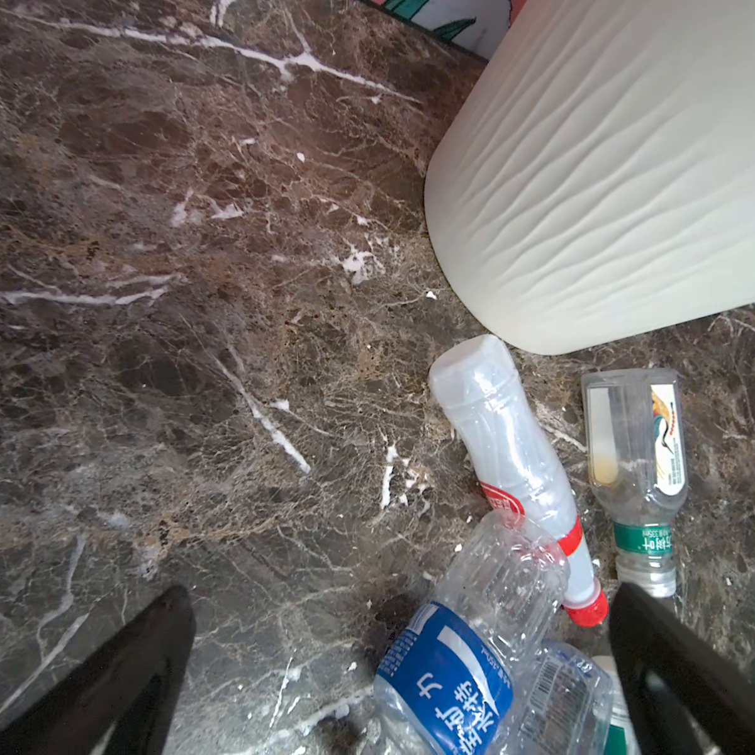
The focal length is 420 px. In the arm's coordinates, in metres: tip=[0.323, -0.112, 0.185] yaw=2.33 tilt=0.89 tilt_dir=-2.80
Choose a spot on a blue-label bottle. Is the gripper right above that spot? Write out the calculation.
Blue-label bottle: pixel (460, 654)
Going straight down, the gripper lands at: (263, 552)
Error right in the picture ≈ 0.091 m
Error up in the picture ≈ -0.045 m
Picture right, in the arm's axes = (cos(yaw), sin(yaw)) = (cos(2.33), sin(2.33)) = (-0.688, 0.725)
Picture up, in the arm's axes = (-sin(yaw), cos(yaw)) = (-0.725, -0.688)
Move = error right × picture right + error up × picture up = 0.091 × (-0.688, 0.725) + (-0.045) × (-0.725, -0.688) = (-0.030, 0.097) m
Goal = tip + move = (0.323, -0.112) + (-0.030, 0.097) = (0.293, -0.015) m
Length of the move = √((-0.030)² + 0.097²) = 0.102 m
Lined up (within 0.02 m)? 0.102 ≥ 0.02, so no
